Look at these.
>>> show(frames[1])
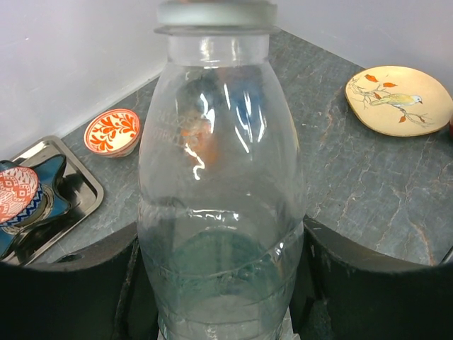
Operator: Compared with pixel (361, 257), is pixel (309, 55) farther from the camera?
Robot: Yes
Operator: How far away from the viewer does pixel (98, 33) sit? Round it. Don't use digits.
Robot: Twenty-three inches
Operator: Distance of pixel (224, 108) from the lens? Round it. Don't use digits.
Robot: Three inches
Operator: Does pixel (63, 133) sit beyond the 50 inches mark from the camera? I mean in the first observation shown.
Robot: No
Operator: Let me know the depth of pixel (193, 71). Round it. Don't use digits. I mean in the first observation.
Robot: Three inches
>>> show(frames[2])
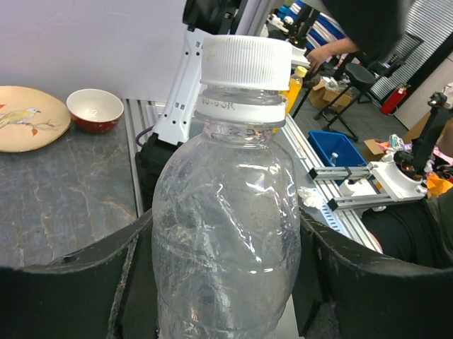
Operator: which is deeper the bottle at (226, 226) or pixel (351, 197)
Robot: Pixel (351, 197)
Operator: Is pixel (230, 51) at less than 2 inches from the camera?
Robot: No
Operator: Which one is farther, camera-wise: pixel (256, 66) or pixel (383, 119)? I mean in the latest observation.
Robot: Pixel (383, 119)
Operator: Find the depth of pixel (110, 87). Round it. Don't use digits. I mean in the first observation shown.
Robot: Twenty-seven inches
